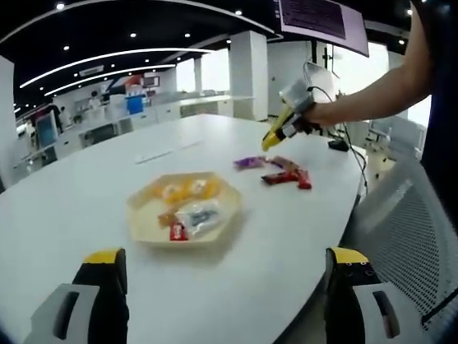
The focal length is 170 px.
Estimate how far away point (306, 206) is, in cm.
31.8
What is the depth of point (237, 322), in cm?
14.3
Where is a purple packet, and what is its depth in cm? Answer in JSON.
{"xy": [256, 161], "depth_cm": 48.1}
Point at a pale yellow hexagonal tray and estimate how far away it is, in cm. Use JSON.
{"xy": [145, 206], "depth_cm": 32.2}
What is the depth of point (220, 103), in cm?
304.4
